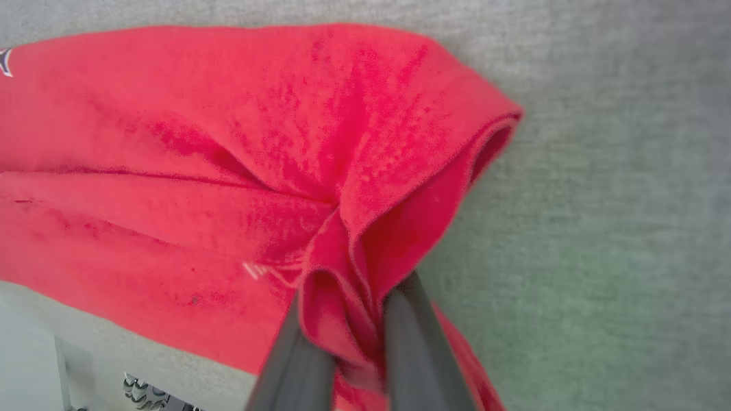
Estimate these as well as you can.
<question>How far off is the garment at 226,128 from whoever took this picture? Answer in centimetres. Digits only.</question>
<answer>10.9</answer>
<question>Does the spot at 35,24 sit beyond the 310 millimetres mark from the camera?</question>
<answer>No.</answer>
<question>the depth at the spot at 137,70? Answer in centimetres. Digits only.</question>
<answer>11.9</answer>
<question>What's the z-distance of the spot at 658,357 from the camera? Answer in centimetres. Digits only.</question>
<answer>8.3</answer>
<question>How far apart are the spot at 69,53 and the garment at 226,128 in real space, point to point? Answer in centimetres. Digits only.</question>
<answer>9.3</answer>
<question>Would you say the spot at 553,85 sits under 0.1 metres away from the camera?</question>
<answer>Yes.</answer>
